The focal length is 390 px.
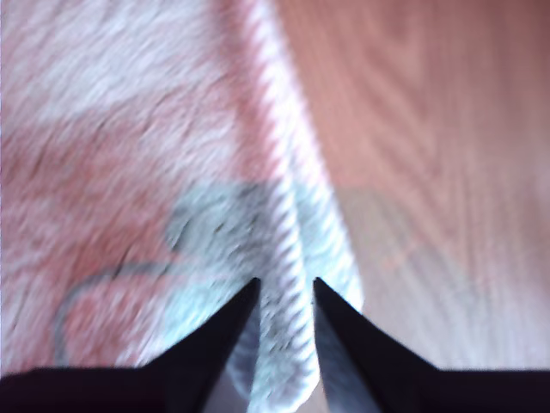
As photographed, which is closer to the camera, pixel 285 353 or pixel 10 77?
pixel 10 77

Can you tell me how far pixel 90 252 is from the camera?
145mm

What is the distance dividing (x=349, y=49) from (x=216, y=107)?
0.201 ft

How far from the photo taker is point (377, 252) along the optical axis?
176mm

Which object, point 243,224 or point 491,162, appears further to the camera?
point 491,162

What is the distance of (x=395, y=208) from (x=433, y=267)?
3.5cm

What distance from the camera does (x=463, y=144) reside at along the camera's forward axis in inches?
7.13

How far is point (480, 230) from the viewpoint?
7.45 inches

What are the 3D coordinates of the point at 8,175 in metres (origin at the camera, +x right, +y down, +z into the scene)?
(-0.093, -0.011, 0.133)

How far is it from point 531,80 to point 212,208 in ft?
0.533

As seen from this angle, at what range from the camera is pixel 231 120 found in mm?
150

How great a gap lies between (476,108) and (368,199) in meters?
0.067

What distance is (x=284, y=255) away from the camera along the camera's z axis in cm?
16.0

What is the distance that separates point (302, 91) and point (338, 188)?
0.142ft

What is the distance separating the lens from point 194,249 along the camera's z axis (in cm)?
15.3

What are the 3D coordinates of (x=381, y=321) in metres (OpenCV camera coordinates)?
(0.047, 0.052, 0.181)

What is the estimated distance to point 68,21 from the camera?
0.132 metres

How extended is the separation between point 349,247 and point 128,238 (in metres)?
0.092

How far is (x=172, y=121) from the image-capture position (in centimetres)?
14.4

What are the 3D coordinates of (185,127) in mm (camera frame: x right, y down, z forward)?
(-36, -30, 146)

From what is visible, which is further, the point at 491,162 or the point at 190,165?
the point at 491,162
